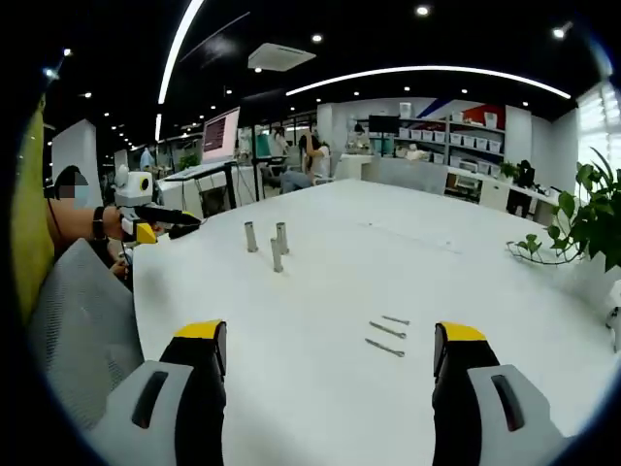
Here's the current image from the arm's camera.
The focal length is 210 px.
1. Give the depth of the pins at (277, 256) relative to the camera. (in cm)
I'd estimate 35.5cm.
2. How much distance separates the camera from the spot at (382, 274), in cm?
Looks like 34.9cm.
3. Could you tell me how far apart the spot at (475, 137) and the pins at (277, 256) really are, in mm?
They're about 5383mm apart.
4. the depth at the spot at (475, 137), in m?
The camera is 3.420m from the spot at (475, 137).
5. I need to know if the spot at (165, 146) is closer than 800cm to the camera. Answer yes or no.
yes
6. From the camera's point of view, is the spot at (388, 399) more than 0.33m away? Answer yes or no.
no
